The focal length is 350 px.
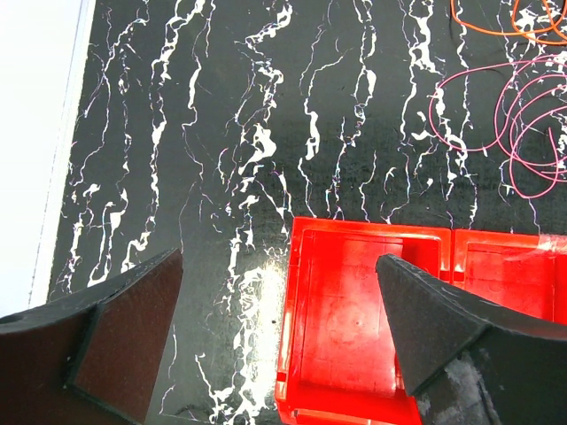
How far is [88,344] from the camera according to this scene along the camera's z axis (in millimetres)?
77

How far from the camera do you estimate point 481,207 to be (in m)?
0.327

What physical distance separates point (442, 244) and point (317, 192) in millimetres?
138

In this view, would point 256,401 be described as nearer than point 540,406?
No

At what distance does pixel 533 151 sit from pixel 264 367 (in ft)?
1.092

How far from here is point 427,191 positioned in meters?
0.337

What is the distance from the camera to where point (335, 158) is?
1.167ft

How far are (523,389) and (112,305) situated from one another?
0.092 meters

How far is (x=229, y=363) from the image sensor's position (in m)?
0.347

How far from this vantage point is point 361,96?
360 mm

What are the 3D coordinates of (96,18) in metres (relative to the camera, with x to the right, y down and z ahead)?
(-0.237, -0.249, 0.429)

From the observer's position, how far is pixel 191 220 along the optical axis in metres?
0.373

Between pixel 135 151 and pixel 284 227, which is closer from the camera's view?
pixel 284 227

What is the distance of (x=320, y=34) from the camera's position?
376 millimetres

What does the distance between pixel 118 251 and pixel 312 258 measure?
216 millimetres

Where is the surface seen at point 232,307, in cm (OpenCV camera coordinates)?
(-5.3, 9.4, 35.4)

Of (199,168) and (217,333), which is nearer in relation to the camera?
(217,333)

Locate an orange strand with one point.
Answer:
(502, 34)
